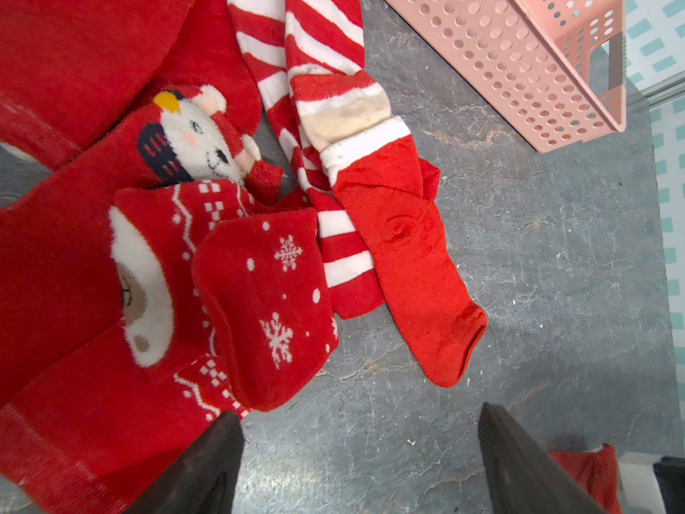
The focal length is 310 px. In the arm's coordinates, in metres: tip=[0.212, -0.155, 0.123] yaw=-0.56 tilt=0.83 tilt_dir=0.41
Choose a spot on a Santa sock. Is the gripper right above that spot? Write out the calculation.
Santa sock: pixel (257, 269)
Where the gripper would land: (292, 392)
Error right in the image ≈ -0.019 m
Error up in the image ≈ 0.053 m
Image right, in the arm's axes = (cos(yaw), sin(yaw)) = (cos(-0.56), sin(-0.56)) = (0.847, -0.531)
Image up, in the arm's axes = (-sin(yaw), cos(yaw)) = (0.531, 0.847)
Move = error right × image right + error up × image up = -0.019 × (0.847, -0.531) + 0.053 × (0.531, 0.847) = (0.012, 0.055) m
Target = tip + move = (0.212, -0.155) + (0.012, 0.055) = (0.224, -0.100) m
Distance to move = √(0.012² + 0.055²) = 0.056 m
Lined up (within 0.02 m)? 0.056 ≥ 0.02, so no
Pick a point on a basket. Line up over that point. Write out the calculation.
Basket: pixel (519, 38)
Where the gripper would land: (292, 392)
Error right in the image ≈ 0.190 m
Error up in the image ≈ 0.256 m
Image right, in the arm's axes = (cos(yaw), sin(yaw)) = (cos(-0.56), sin(-0.56)) = (0.847, -0.531)
Image up, in the arm's axes = (-sin(yaw), cos(yaw)) = (0.531, 0.847)
Move = error right × image right + error up × image up = 0.190 × (0.847, -0.531) + 0.256 × (0.531, 0.847) = (0.297, 0.116) m
Target = tip + move = (0.212, -0.155) + (0.297, 0.116) = (0.509, -0.039) m
Distance to move = √(0.297² + 0.116²) = 0.319 m
Lined up already (within 0.02 m)? 0.319 ≥ 0.02, so no
